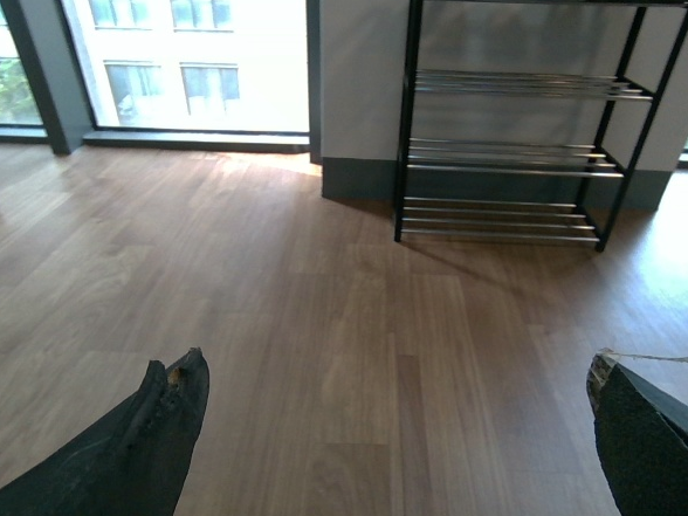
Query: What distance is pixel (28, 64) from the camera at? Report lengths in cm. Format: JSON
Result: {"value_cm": 148.1}
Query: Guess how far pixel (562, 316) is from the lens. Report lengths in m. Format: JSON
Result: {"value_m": 0.869}
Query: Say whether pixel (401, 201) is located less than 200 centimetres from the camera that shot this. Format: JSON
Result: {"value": true}
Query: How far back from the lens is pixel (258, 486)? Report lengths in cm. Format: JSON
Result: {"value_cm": 60.2}
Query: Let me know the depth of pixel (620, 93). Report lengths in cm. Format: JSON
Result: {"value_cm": 104.8}
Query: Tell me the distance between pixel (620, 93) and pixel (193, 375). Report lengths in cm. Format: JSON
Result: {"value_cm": 122.8}
